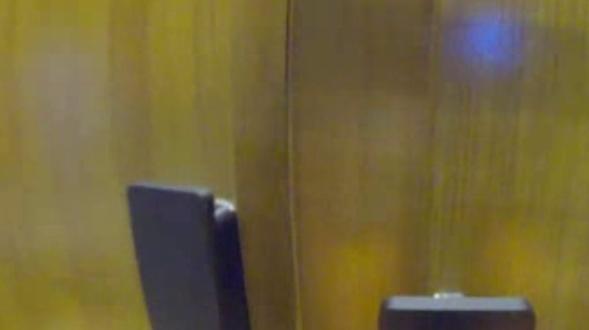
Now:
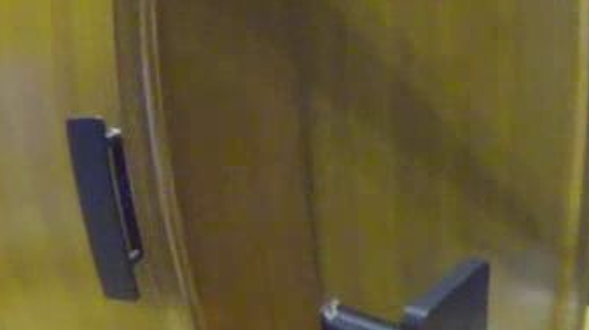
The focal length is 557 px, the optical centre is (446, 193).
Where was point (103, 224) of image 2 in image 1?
out of view
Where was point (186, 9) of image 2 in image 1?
moved
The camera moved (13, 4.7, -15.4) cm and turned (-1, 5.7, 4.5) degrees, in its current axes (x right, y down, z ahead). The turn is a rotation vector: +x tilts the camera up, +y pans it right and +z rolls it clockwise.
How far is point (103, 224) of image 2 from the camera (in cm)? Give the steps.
Match in image 1: out of view, so can't triangulate
Depth by eye ≈ 32.2 cm
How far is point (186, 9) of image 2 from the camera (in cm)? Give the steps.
Match in image 1: it moved, so can't triangulate
Depth by eye ≈ 10.5 cm
